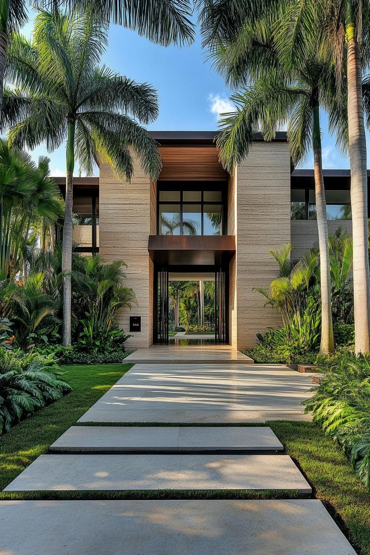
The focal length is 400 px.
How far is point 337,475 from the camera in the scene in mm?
3189

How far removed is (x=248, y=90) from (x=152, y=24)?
3909 millimetres

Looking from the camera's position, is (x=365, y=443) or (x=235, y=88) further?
(x=235, y=88)

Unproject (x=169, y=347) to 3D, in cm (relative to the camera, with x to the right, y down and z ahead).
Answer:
(-62, 271, 1549)

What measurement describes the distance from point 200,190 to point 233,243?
4486 millimetres

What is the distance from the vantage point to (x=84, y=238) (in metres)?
16.8

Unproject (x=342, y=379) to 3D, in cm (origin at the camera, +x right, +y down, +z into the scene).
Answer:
(207, 133, 521)

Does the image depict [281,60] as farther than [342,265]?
No

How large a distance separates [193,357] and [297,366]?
306 centimetres

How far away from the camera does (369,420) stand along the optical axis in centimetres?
366

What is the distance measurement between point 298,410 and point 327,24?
7.46 metres

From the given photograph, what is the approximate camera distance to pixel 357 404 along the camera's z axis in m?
4.30

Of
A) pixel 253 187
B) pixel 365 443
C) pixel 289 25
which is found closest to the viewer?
pixel 365 443

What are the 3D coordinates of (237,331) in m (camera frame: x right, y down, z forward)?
(1.78, 1.84, 13.48)

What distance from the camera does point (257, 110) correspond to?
10305 millimetres

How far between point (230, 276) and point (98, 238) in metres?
5.82

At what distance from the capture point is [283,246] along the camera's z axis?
1321cm

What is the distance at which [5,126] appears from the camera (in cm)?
1234

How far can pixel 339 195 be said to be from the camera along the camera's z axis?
16953 millimetres

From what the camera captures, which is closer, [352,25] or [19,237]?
[352,25]

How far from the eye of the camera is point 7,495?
2.84m

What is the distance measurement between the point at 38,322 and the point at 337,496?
30.3ft

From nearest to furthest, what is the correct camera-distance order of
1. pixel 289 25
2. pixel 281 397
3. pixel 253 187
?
pixel 281 397 < pixel 289 25 < pixel 253 187
